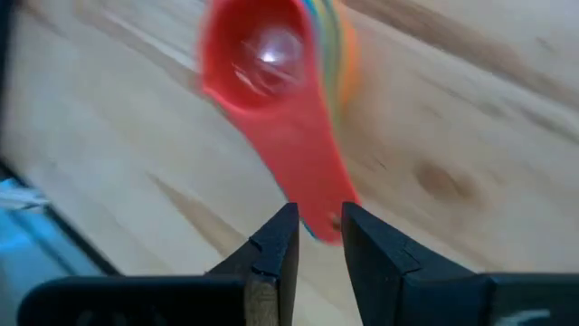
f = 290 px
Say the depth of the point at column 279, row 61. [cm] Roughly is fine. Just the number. 14
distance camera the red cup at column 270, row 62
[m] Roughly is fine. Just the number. 0.15
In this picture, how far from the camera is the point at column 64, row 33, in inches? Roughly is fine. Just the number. 11
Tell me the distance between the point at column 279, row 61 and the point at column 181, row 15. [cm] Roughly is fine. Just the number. 14
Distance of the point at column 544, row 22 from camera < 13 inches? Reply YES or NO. YES
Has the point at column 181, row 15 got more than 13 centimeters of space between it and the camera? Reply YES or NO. YES
